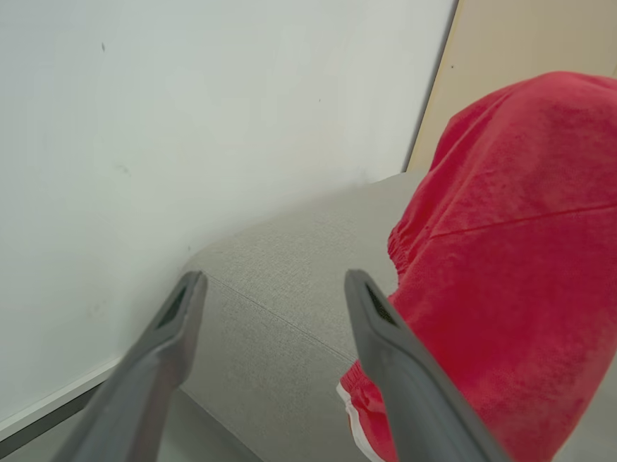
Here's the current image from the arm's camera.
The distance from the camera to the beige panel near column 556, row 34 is one hundred twenty centimetres.
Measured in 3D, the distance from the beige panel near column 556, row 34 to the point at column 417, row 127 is fifty-two centimetres.
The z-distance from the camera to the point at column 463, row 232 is twenty centimetres.
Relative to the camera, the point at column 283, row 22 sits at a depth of sixty-eight centimetres.
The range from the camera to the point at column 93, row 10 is forty centimetres.
